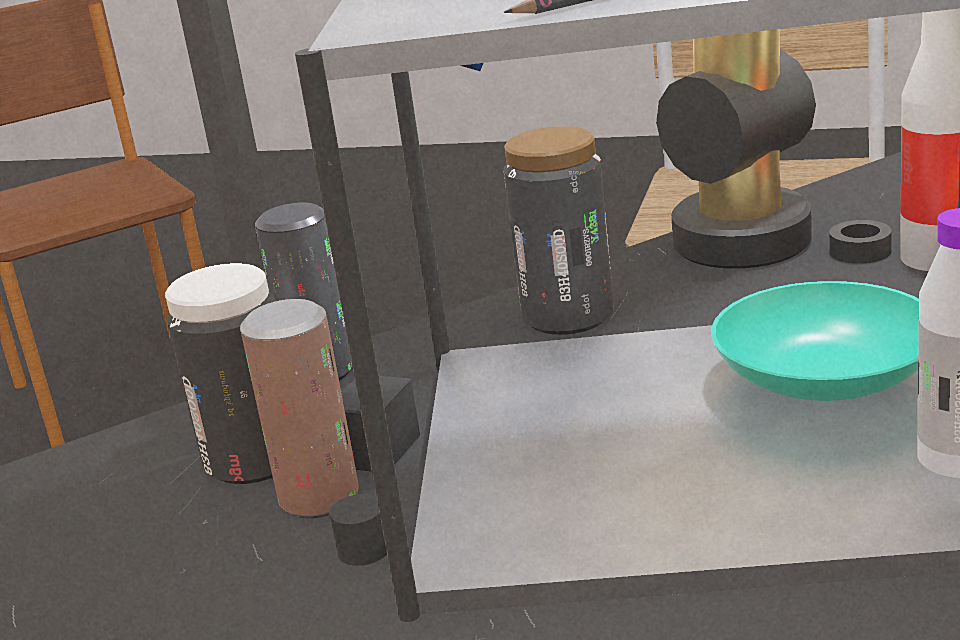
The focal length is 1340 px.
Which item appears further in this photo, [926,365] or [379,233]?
[379,233]

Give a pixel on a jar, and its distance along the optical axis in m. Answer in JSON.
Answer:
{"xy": [220, 367], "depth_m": 0.866}

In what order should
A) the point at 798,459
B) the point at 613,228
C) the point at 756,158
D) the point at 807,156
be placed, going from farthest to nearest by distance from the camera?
1. the point at 807,156
2. the point at 613,228
3. the point at 756,158
4. the point at 798,459

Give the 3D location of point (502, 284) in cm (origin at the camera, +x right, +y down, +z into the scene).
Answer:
(5.6, -8.9, 335.3)

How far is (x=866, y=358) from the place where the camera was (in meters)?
0.92

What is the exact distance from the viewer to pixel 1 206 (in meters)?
2.91

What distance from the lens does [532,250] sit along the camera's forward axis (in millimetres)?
1030

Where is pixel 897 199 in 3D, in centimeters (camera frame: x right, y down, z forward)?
(38.2, -11.0, 123.0)

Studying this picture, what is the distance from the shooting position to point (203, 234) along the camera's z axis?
3.98m

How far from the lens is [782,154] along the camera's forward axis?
397.6cm

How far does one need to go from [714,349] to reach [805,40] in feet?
5.26

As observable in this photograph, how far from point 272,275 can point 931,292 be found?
474mm

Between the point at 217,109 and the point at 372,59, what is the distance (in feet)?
6.06

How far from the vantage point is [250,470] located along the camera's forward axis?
89.9 cm

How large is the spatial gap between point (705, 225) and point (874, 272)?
0.14 metres

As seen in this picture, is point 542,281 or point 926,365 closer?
point 926,365

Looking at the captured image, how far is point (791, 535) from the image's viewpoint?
75.3cm

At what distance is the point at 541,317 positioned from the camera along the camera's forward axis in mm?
1053

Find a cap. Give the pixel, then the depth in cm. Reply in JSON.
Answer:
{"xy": [358, 530], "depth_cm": 79.4}
